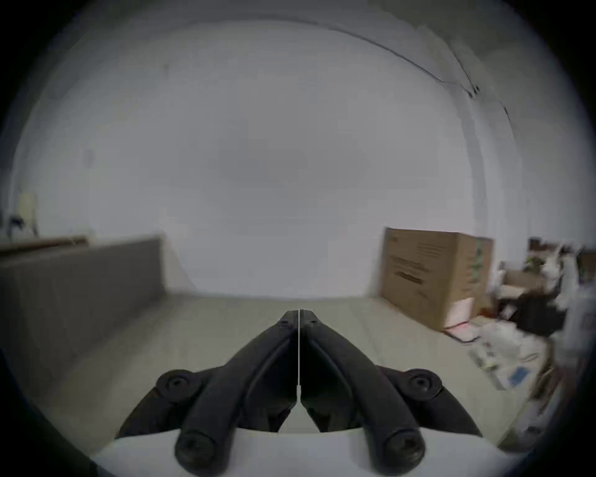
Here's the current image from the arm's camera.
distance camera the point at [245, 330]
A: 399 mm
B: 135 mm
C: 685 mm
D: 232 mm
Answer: C
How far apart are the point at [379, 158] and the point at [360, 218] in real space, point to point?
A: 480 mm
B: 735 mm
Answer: A
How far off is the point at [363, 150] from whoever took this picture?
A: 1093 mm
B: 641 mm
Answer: A
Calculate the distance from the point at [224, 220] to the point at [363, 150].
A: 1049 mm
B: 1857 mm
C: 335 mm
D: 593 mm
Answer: A
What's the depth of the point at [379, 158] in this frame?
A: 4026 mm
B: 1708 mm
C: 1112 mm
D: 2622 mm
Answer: C
